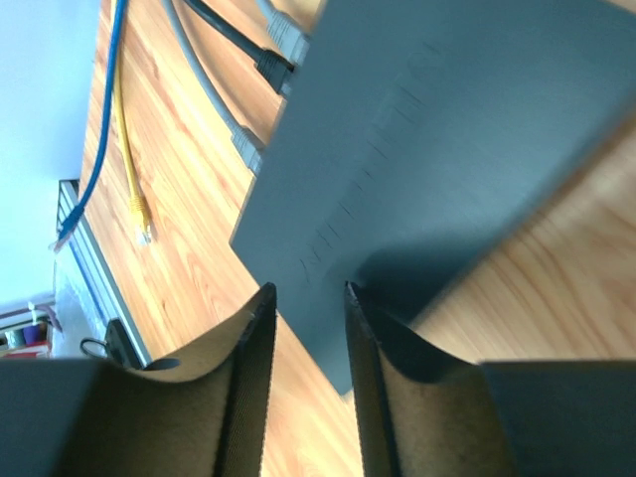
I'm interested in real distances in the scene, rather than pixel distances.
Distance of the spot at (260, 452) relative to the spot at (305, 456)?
They're about 15.1 cm apart.
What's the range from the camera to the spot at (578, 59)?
Roughly 8.8 cm from the viewpoint.
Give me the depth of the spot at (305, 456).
Close to 23.8 cm.
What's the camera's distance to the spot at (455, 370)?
I'd say 6.7 cm.
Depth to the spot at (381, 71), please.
I'd estimate 12.3 cm.
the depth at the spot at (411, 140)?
Roughly 12.1 cm.
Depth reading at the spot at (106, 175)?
Approximately 39.2 cm.
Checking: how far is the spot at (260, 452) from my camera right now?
Somewhere near 10.8 cm.
